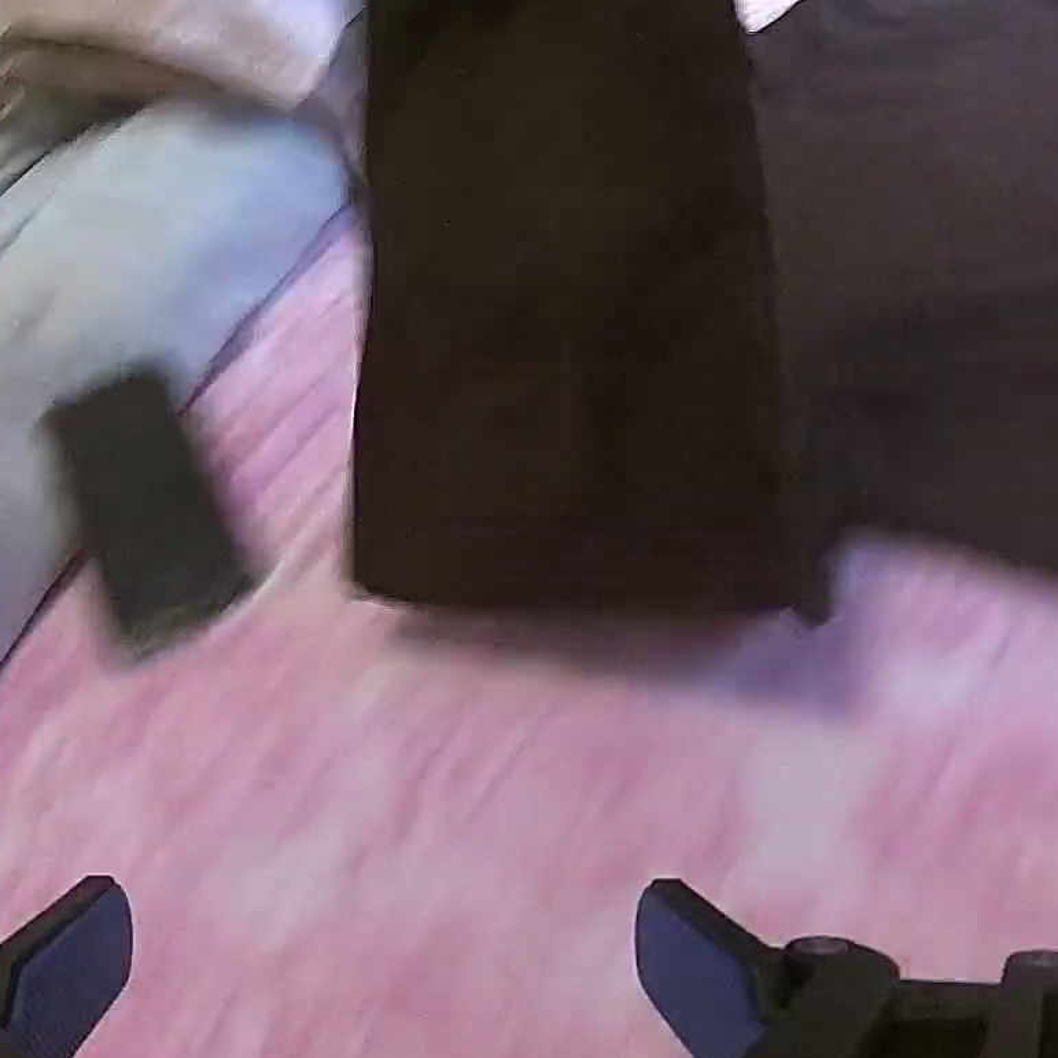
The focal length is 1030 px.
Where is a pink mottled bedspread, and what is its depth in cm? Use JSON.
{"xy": [379, 837], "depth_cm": 34.0}
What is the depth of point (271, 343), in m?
0.533
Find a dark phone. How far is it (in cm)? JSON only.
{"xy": [166, 553], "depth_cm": 45.5}
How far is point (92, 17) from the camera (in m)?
0.569
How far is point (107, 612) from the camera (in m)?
0.455
